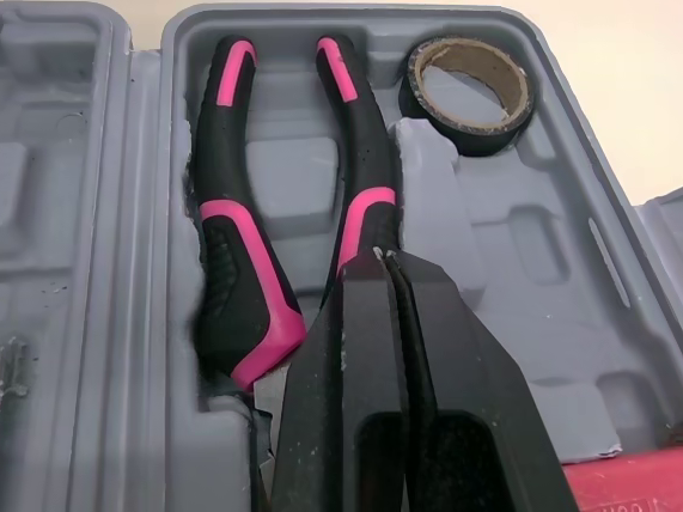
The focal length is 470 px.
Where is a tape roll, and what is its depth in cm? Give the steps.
Pixel: (469, 56)
Edges: (410, 53), (521, 129)
Size in the image = √((521 - 410)² + (129 - 53)²) = 135 px
Actual size ≈ 4.1 cm
Depth = focal length · actual size / size in the image = 470 · 4.1 / 135 = 14.3 cm
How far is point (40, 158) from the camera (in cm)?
11.9
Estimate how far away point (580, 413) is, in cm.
10.1
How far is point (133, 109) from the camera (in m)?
0.120
